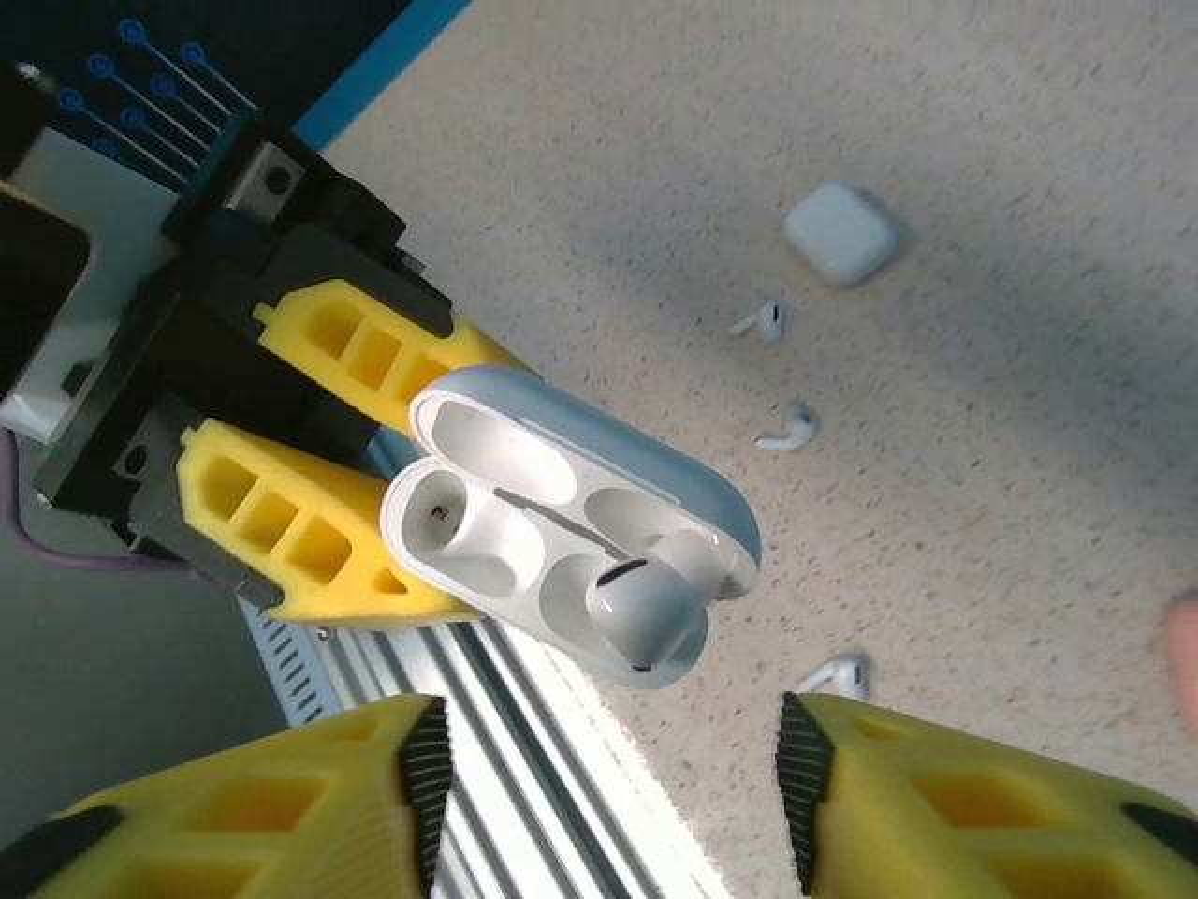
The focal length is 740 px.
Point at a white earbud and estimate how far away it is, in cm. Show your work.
Pixel: (847, 673)
Edges: (812, 674), (868, 677)
Apparent span = √((868 − 812)² + (677 − 674)²) = 56 px
Actual span ≈ 2.6 cm
Depth = focal length × actual span ÷ apparent span = 740 × 2.6 ÷ 56 = 34.4 cm
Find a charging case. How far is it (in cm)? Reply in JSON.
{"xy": [534, 491], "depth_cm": 11.8}
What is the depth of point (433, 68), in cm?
60.5
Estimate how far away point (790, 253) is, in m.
0.43
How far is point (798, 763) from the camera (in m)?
0.09
